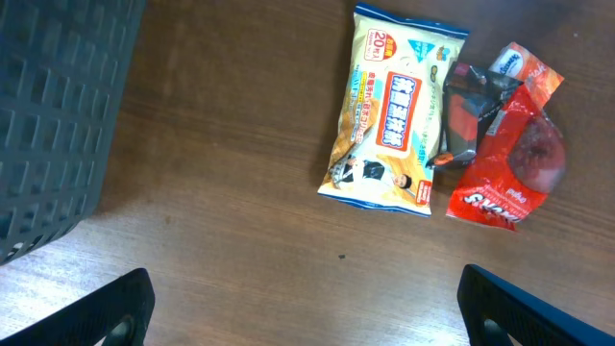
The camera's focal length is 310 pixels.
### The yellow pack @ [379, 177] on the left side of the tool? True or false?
False.

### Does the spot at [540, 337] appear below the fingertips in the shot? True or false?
True.

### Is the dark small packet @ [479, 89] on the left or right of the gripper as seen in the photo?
Right.

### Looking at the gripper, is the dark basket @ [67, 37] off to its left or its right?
Left.

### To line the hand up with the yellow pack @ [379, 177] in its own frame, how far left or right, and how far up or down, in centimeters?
Right 7.9 centimeters / down 8.5 centimeters.

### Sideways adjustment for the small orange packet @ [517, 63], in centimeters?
Right 24.1 centimeters.

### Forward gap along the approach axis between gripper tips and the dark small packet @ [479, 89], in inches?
11.6 inches.

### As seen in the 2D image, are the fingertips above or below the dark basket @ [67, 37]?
Below.

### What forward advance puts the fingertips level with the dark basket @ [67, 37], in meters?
0.201 meters.

